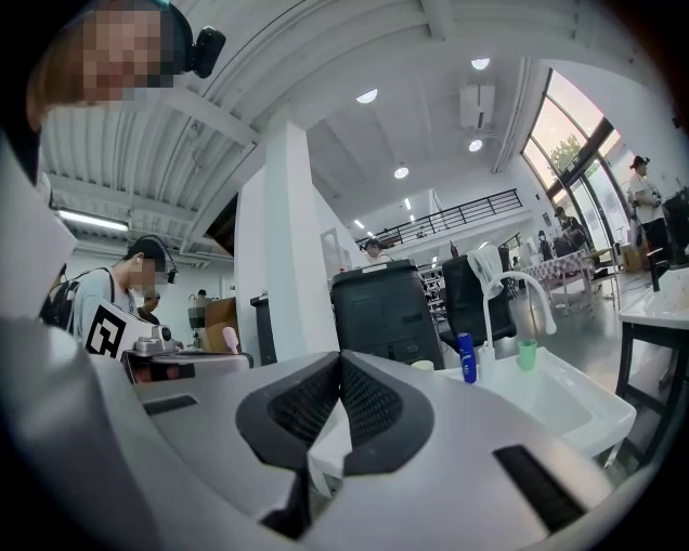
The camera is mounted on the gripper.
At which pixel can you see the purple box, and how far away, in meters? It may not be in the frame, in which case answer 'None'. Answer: None
